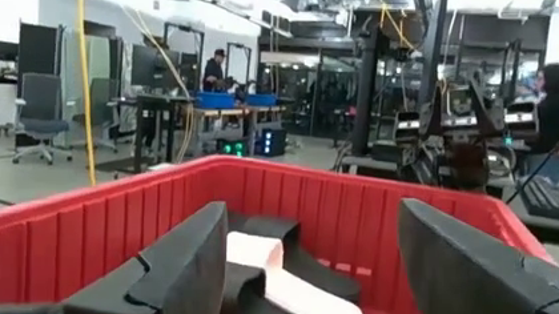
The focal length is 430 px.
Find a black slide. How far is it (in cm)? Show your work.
Position in the image: (302, 266)
Endpoints: (249, 217), (359, 293)
Span in the image = sqrt((359 - 249)^2 + (293 - 217)^2) = 134 px
Physical span: about 18.6 cm
Depth = focal length * physical span / span in the image = 430 * 18.6 / 134 = 59.7 cm
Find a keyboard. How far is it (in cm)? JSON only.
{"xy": [551, 202], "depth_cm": 112.8}
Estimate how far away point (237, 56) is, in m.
6.019
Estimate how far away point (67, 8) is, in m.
5.848
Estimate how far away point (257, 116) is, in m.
6.501
